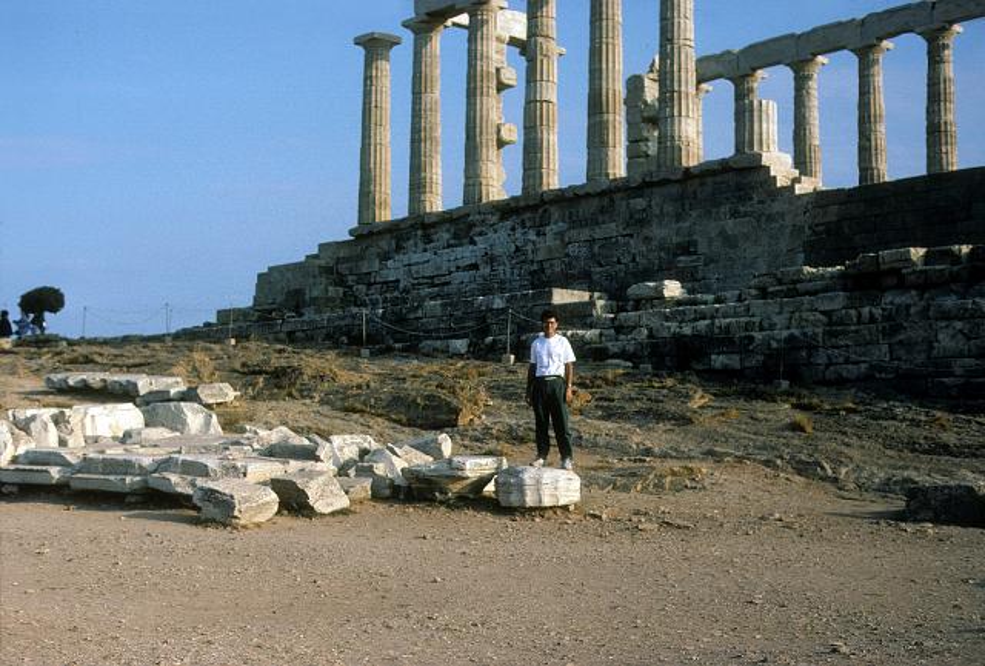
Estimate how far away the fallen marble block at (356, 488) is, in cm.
1183.6
